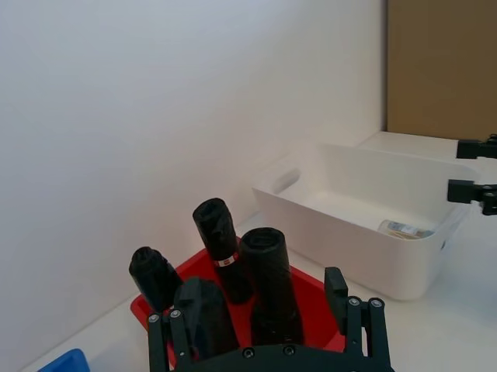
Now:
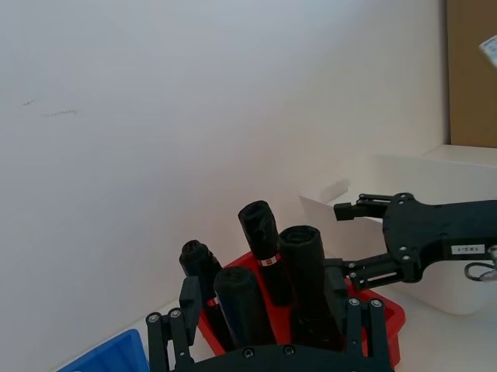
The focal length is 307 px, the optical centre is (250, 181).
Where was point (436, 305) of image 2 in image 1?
[386, 293]
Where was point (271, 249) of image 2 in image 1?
[229, 249]
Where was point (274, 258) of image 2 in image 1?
[232, 258]
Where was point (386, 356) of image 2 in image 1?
on the gripper
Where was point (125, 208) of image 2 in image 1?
[57, 210]
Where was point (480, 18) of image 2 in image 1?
[416, 13]
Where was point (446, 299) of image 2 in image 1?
[396, 288]
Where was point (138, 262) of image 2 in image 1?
[76, 268]
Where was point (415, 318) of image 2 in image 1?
hidden
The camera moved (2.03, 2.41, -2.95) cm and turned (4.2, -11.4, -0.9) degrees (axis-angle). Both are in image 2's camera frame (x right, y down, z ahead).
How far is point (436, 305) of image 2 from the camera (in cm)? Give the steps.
In image 1: (386, 293)
Lens distortion: small
With the camera's turn undone = (386, 293) rotated by (-4.2, 11.4, 0.9) degrees = (471, 338)
Shift in x = 471 - 436 = 35 px
Pixels from centre = 471 - 250 = 221 px
Depth = (focal length · move right - pixels from centre · move ahead) / shift = (307 · 2.03 - 221 · (-2.95)) / 35 = (623.21 - (-651.95)) / 35 = 1275.16 / 35 = 36.4 cm
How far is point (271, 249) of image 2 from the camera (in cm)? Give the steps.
In image 1: (229, 249)
Lens distortion: small
With the camera's turn undone = (229, 249) rotated by (-4.2, 11.4, 0.9) degrees = (289, 274)
Shift in y = 274 - 249 = 25 px
Pixels from centre = 274 - 181 = 93 px
Depth = (focal length · move down - pixels from centre · move ahead) / shift = (307 · 2.41 - 93 · (-2.95)) / 25 = (739.87 - (-274.35)) / 25 = 1014.22 / 25 = 40.6 cm
